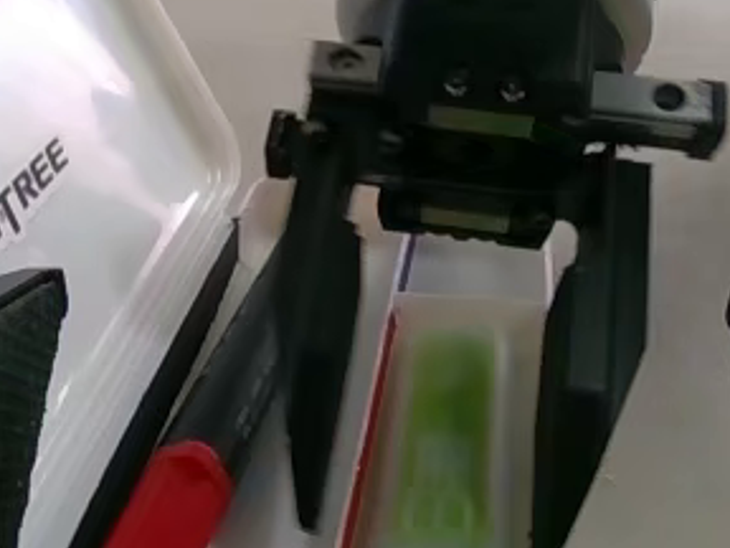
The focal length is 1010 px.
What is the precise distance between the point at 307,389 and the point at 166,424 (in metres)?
0.045

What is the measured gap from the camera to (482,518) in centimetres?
18.5

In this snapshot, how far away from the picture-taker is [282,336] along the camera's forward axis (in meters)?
0.175

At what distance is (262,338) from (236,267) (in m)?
0.048

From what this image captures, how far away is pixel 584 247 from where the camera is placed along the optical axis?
18.4cm

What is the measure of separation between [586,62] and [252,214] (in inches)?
5.65

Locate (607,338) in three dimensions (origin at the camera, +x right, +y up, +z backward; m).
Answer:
(0.040, -0.011, -0.168)

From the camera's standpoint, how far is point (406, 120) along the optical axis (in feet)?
0.593

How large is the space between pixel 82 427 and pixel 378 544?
2.27 inches

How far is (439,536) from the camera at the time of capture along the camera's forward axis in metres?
0.180

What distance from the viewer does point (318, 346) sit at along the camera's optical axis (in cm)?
17.1

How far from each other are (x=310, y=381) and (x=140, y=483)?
4.0 centimetres

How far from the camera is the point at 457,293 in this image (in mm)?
257

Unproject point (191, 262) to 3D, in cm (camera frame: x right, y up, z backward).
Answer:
(-4.2, 0.3, -24.1)

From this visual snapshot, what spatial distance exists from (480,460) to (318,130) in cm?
7.1

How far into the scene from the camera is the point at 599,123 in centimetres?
17.6

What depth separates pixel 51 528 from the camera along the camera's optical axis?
166 millimetres

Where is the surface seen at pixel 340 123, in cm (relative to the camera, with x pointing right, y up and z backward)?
(-0.5, 2.9, -19.1)
